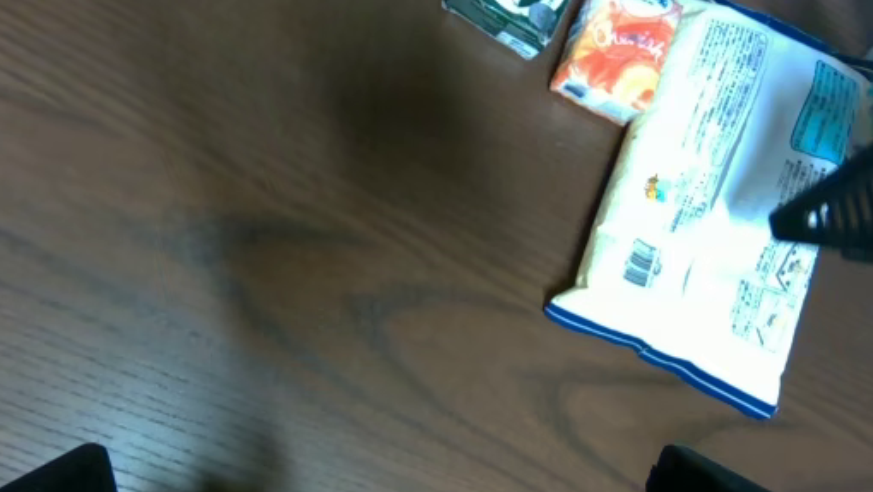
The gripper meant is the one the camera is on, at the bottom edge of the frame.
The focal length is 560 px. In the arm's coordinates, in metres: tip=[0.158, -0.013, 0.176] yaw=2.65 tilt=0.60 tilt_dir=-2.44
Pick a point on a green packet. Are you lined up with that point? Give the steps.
Green packet: pixel (512, 4)
Where the gripper would land if lowered straight down: (280, 384)
Gap right in the picture ~ 0.113 m
Gap up in the picture ~ 0.199 m
Picture right, in the arm's axes = (cos(yaw), sin(yaw)) = (cos(2.65), sin(2.65)) = (-0.882, 0.472)
Picture up, in the arm's axes = (-sin(yaw), cos(yaw)) = (-0.472, -0.882)
Move = gap right * picture right + gap up * picture up = 0.113 * (-0.882, 0.472) + 0.199 * (-0.472, -0.882) = (-0.194, -0.122) m
Goal = tip + move = (0.158, -0.013) + (-0.194, -0.122) = (-0.036, -0.135) m
Distance to move = sqrt((-0.194)**2 + (-0.122)**2) = 0.229 m
Lined up (within 0.02 m)? 0.229 >= 0.02, so no
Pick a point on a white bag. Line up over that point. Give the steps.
White bag: pixel (687, 292)
Where the gripper would land if lowered straight down: (280, 384)
Gap right in the picture ~ 0.209 m
Gap up in the picture ~ 0.050 m
Picture right, in the arm's axes = (cos(yaw), sin(yaw)) = (cos(2.65), sin(2.65)) = (-0.882, 0.472)
Picture up, in the arm's axes = (-sin(yaw), cos(yaw)) = (-0.472, -0.882)
Move = gap right * picture right + gap up * picture up = 0.209 * (-0.882, 0.472) + 0.050 * (-0.472, -0.882) = (-0.208, 0.055) m
Goal = tip + move = (0.158, -0.013) + (-0.208, 0.055) = (-0.050, 0.042) m
Distance to move = sqrt((-0.208)**2 + 0.055**2) = 0.215 m
Already lined up (within 0.02 m)? 0.215 >= 0.02, so no
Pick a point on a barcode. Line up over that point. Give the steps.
Barcode: pixel (644, 254)
Where the gripper would land if lowered straight down: (280, 384)
Gap right in the picture ~ 0.187 m
Gap up in the picture ~ 0.070 m
Picture right, in the arm's axes = (cos(yaw), sin(yaw)) = (cos(2.65), sin(2.65)) = (-0.882, 0.472)
Picture up, in the arm's axes = (-sin(yaw), cos(yaw)) = (-0.472, -0.882)
Move = gap right * picture right + gap up * picture up = 0.187 * (-0.882, 0.472) + 0.070 * (-0.472, -0.882) = (-0.198, 0.027) m
Goal = tip + move = (0.158, -0.013) + (-0.198, 0.027) = (-0.040, 0.014) m
Distance to move = sqrt((-0.198)**2 + 0.027**2) = 0.200 m
Already lined up (within 0.02 m)? 0.200 >= 0.02, so no
